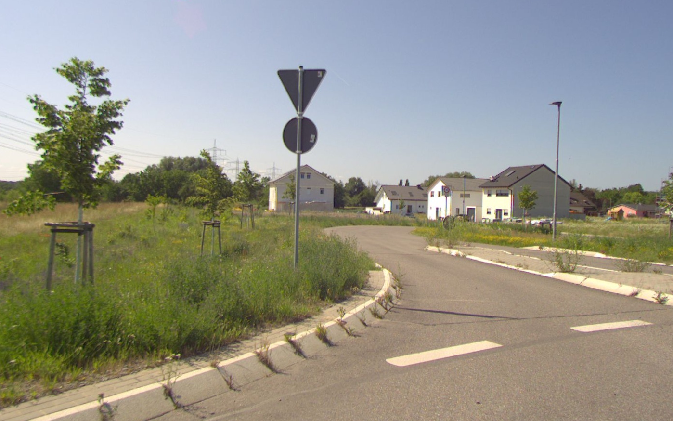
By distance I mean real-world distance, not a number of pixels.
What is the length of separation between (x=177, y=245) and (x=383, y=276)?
16.7 meters

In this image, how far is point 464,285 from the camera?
950 centimetres

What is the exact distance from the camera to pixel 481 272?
11.6 meters

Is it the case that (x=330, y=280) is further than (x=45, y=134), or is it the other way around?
(x=45, y=134)

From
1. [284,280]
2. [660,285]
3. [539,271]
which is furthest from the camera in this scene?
[539,271]

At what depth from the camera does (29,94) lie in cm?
741

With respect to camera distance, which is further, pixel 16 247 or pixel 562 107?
pixel 562 107

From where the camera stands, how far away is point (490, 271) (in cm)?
1183

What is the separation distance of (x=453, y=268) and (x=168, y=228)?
20866mm

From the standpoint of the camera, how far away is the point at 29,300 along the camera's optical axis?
848 centimetres

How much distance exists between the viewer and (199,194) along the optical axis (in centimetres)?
1882

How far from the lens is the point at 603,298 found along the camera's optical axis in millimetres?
8468

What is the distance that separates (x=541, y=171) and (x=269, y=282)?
71945 mm

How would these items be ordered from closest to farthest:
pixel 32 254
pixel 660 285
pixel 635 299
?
pixel 635 299 → pixel 660 285 → pixel 32 254

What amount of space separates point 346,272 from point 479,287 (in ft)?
10.3

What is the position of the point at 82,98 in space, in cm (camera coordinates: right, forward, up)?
(-424, 788, 178)

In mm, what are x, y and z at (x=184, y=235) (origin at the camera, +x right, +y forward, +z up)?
(-8763, 27391, -1403)

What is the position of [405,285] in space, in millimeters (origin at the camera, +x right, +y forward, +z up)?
(1331, 9277, -1397)

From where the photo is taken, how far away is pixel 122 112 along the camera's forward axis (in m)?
7.99

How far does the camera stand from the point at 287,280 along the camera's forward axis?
6.92m

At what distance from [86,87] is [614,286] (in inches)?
412

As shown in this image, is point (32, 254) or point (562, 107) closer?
point (32, 254)

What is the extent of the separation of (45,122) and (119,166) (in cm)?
151
